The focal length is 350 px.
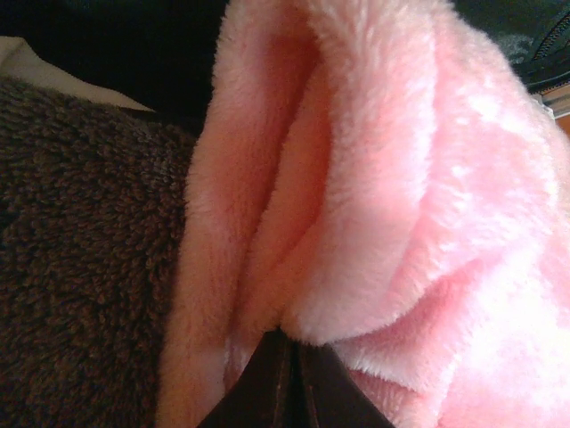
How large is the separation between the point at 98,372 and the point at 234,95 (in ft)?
0.284

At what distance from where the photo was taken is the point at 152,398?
100 mm

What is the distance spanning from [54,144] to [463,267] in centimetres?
12.4

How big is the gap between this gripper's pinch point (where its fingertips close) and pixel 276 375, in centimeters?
3.4

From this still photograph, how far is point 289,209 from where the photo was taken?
0.300ft

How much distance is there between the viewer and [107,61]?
0.415ft

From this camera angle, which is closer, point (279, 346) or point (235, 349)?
point (279, 346)

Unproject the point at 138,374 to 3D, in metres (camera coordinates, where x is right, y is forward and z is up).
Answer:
(-0.042, 0.100, -0.046)

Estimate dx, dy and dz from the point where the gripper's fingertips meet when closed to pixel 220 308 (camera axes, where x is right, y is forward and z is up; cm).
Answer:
(-2.0, 0.4, 0.6)

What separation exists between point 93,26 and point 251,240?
9.4cm

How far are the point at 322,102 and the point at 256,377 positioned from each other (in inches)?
2.49

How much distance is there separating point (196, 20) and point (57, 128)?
0.202 feet

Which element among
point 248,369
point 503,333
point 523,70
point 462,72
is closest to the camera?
point 248,369

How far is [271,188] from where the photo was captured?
0.101 m

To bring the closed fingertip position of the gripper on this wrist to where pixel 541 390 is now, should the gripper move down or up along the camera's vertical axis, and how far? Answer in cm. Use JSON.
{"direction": "down", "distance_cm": 3.8}

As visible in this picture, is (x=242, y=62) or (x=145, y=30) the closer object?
(x=242, y=62)

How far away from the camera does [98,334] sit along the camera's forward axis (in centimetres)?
10.0

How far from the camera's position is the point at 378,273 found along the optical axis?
7.7cm

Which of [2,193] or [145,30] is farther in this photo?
[145,30]

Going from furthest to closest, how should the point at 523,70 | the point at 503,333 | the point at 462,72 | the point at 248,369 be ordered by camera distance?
1. the point at 523,70
2. the point at 503,333
3. the point at 462,72
4. the point at 248,369

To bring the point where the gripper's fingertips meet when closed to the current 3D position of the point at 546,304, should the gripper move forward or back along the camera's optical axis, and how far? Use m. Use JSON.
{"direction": "forward", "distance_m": 0.032}

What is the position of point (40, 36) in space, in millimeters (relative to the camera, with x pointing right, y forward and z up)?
(-83, 116, 60)

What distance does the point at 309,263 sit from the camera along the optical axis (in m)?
0.082

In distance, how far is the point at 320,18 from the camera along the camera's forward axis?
0.074 metres

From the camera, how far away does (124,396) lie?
9.9 centimetres

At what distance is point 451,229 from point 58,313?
0.359 ft

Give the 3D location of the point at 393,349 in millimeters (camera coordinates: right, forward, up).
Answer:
(27, 87, -34)
